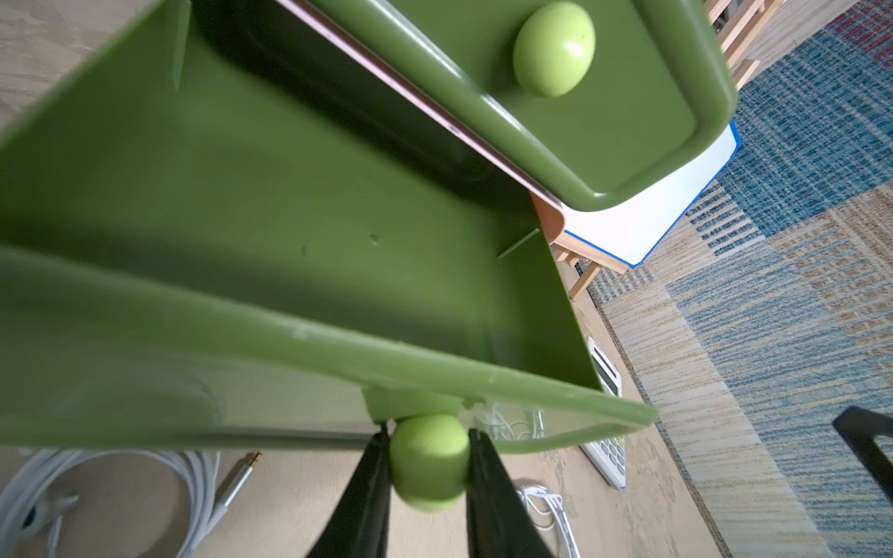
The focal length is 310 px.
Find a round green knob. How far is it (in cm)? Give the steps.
Location: (556, 37)
Opposite edges: (519, 31), (589, 66)
Span in pixels = √((589 − 519)² + (66 − 31)²) = 78 px
Physical span ≈ 2.3 cm
Distance = focal length × physical span / span in pixels = 310 × 2.3 / 78 = 9.1 cm
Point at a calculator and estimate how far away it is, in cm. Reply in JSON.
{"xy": [606, 452], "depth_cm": 33.5}
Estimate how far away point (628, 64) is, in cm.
9.9
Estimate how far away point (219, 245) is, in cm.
9.7
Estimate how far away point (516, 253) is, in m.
0.181
